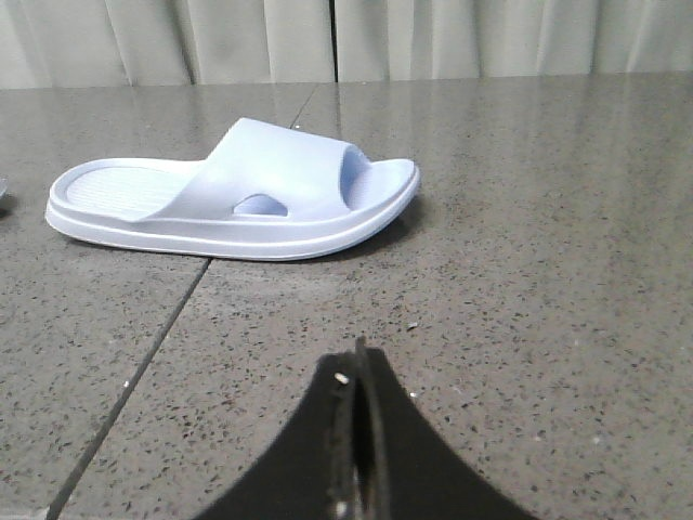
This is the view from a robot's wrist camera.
farther-by the surface at (663, 23) vs the surface at (566, 359) (millimetres) ... 423
which farther the surface at (152, 178) vs the surface at (278, 179) ... surface at (152, 178)
the surface at (602, 476) distance to camera (millimetres) ... 177
measured distance the surface at (602, 476) to the surface at (675, 231) (millimetres) ... 198
